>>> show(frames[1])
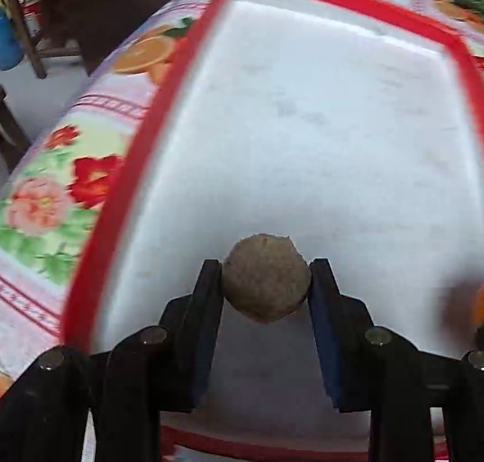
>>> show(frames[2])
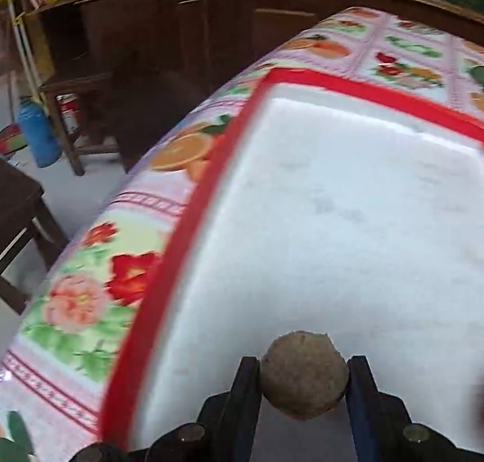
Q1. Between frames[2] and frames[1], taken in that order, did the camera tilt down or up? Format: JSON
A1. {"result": "down"}

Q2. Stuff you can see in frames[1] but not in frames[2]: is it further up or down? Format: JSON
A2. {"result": "down"}

